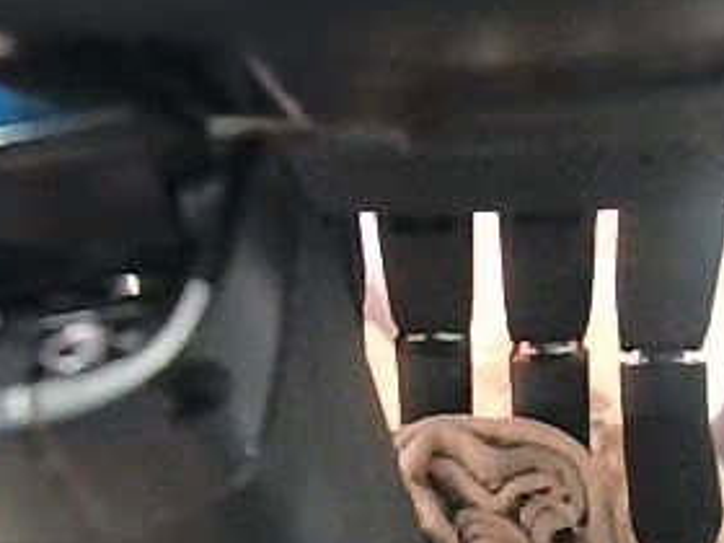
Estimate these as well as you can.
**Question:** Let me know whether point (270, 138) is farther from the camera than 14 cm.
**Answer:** no

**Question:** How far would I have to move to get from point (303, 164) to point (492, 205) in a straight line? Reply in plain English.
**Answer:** Close to 1.8 cm.

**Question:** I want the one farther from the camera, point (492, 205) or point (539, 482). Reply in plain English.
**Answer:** Point (539, 482) is further.

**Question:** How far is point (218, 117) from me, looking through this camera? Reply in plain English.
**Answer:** It's 6.6 cm away.

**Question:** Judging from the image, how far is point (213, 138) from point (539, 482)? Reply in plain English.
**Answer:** About 7.2 cm apart.

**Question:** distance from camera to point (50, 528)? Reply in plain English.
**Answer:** About 6.1 cm.

